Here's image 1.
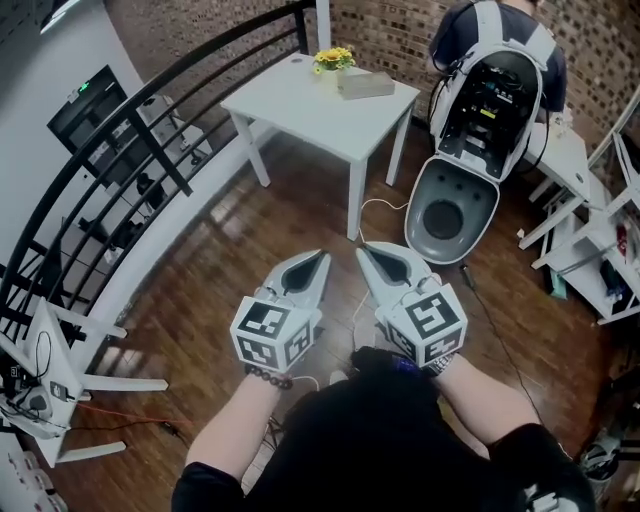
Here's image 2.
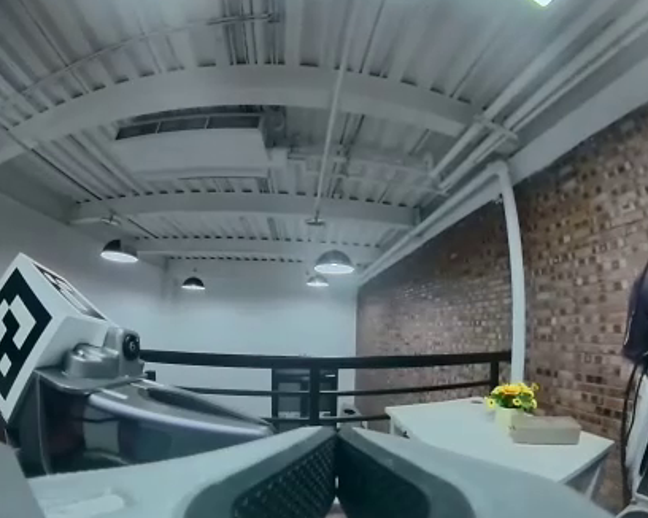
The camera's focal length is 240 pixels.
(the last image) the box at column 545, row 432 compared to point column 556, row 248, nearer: The box at column 545, row 432.
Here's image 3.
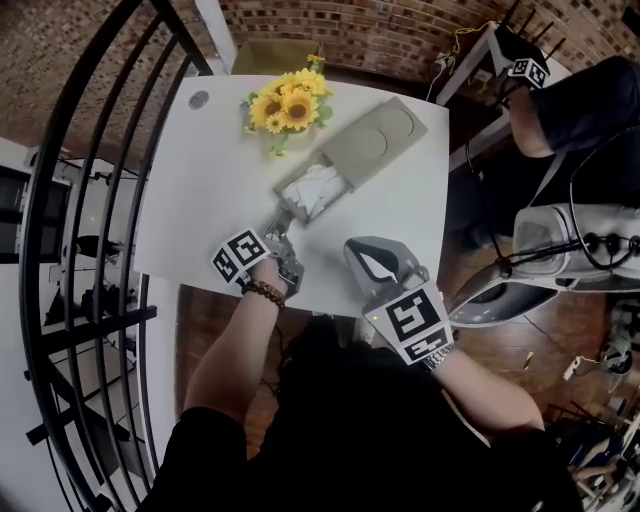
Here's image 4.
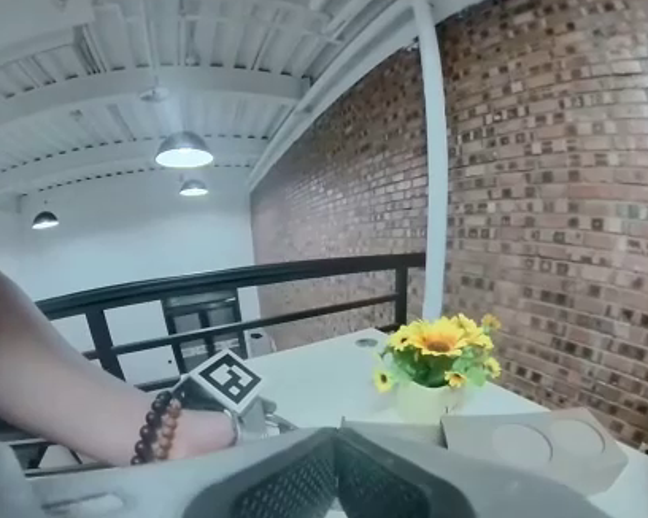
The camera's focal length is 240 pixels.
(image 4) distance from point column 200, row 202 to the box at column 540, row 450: 591 centimeters.
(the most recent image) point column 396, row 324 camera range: 129 centimeters.
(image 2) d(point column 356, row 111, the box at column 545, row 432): 209 centimeters.
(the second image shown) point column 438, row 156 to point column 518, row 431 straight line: 258 centimeters.
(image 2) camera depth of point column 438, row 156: 240 centimeters.
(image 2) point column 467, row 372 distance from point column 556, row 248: 144 centimeters.
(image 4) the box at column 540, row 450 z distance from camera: 16 centimeters.
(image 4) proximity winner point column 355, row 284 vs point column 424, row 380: Point column 424, row 380.
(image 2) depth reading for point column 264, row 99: 158 centimeters.
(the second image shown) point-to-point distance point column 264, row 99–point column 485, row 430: 224 centimeters.
